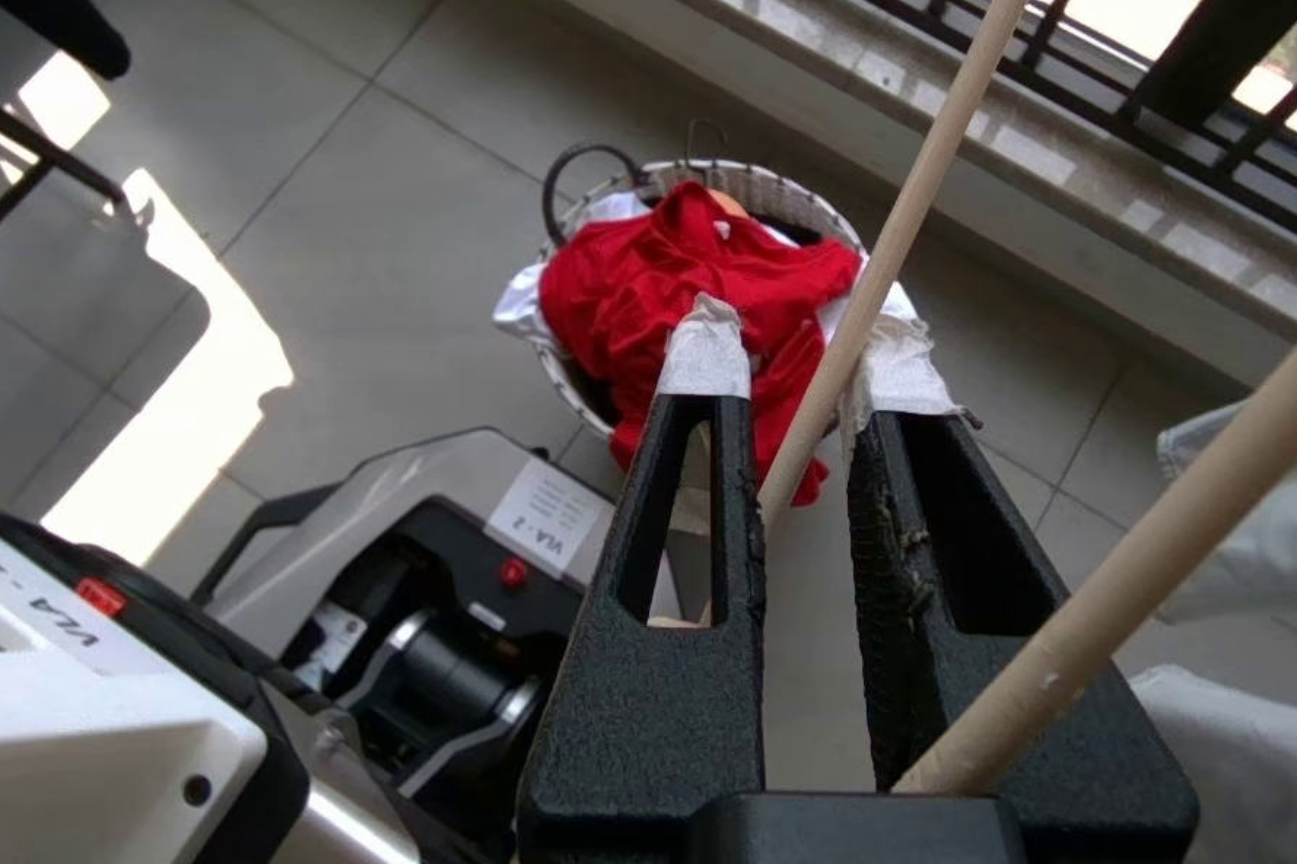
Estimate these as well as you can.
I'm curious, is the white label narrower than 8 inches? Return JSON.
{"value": true}
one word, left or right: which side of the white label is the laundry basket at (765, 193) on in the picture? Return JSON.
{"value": "right"}
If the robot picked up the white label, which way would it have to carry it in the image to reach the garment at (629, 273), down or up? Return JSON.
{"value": "up"}
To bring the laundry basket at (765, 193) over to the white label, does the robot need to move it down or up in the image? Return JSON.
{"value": "down"}
